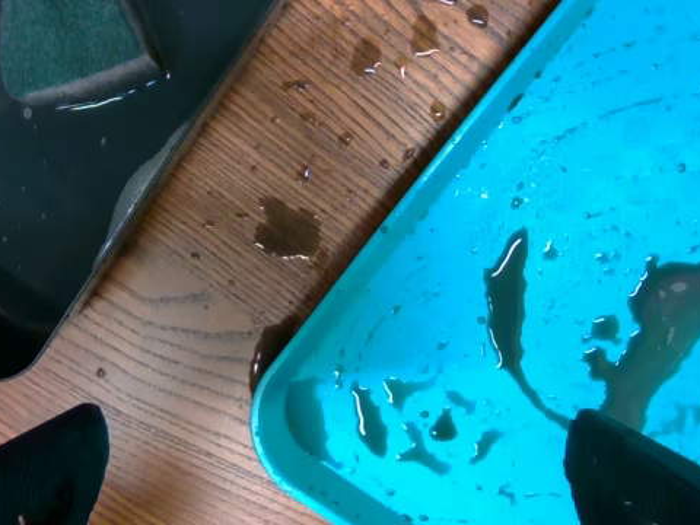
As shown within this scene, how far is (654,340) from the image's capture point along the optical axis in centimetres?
21.9

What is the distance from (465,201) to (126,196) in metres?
0.145

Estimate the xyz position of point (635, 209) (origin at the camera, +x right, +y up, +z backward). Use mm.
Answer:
(123, 23, -206)

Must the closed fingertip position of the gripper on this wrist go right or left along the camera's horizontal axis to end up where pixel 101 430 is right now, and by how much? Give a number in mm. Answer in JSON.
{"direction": "left", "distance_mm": 46}

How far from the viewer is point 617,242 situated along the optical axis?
0.686 ft

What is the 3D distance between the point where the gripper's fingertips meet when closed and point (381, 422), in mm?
140

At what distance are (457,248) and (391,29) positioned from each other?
0.311 ft

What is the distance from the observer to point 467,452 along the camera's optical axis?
23.2 centimetres

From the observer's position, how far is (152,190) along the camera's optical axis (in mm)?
199

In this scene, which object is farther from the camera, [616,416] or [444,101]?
[616,416]

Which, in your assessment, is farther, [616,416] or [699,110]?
[616,416]

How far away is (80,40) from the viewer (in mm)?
169

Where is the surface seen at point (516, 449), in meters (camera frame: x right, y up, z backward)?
(0.081, -0.091, -0.231)

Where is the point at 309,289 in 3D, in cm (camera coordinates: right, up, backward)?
(-1.8, -1.2, -21.5)

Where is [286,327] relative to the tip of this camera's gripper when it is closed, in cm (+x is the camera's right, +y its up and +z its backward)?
(-2.6, 0.4, -12.4)

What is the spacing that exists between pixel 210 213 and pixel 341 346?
84 millimetres

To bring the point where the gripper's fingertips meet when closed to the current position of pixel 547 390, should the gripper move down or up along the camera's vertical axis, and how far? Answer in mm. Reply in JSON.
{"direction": "down", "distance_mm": 26}

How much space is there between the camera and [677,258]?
8.31 inches

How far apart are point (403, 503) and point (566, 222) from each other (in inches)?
6.20

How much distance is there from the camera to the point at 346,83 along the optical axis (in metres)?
0.196

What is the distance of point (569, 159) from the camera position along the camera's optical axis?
201mm

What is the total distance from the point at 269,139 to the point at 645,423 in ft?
0.723

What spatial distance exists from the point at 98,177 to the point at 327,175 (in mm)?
97

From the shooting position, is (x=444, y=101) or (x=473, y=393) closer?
(x=444, y=101)

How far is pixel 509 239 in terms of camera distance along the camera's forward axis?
208 mm
